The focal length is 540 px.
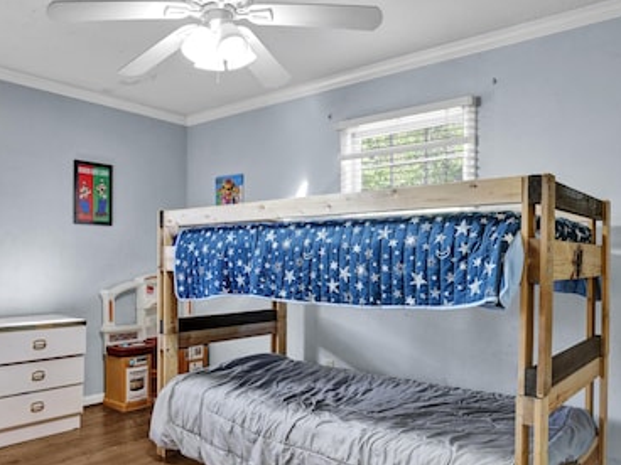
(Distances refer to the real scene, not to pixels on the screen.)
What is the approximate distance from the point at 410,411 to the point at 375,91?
2.23 meters

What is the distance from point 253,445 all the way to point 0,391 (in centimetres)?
172

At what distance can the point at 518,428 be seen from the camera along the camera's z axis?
192 centimetres

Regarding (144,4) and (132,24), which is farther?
(132,24)

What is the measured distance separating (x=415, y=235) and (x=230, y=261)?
108 centimetres

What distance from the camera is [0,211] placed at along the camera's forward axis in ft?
12.0

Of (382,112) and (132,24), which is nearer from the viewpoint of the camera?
(132,24)

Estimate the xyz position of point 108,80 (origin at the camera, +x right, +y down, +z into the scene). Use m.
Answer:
(-1.48, -1.11, 3.95)

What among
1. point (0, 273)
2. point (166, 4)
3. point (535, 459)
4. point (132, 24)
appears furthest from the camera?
point (0, 273)

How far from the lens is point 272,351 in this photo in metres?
3.83

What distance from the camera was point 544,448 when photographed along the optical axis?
6.13 ft

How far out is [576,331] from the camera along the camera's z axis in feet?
9.97

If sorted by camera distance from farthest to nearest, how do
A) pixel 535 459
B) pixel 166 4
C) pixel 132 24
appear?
pixel 132 24 > pixel 166 4 > pixel 535 459

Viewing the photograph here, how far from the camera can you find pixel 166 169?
15.8 feet

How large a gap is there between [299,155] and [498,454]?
8.95 feet

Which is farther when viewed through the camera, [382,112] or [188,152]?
[188,152]

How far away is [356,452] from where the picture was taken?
2267 mm

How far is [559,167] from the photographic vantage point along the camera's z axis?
10.3ft

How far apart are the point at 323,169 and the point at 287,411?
205cm

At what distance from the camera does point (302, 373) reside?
10.8ft

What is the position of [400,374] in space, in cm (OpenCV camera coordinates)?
(59, 95, 360)

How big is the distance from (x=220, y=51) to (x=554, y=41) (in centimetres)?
193

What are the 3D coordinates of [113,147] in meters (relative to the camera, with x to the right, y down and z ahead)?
(-1.62, -0.69, 4.40)
